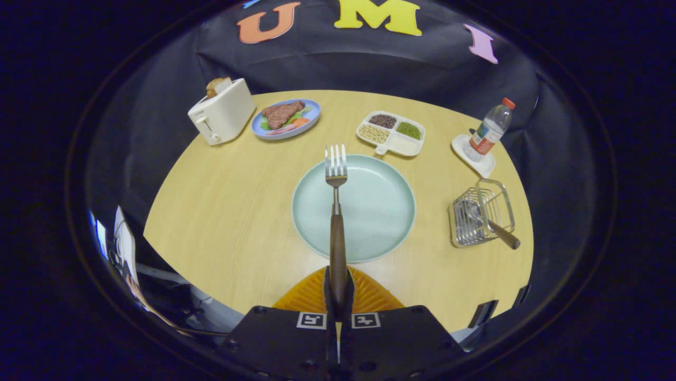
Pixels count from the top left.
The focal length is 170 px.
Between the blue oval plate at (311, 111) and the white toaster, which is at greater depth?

the blue oval plate

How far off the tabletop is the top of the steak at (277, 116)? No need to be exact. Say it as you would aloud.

two inches

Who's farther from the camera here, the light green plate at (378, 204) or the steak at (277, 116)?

the steak

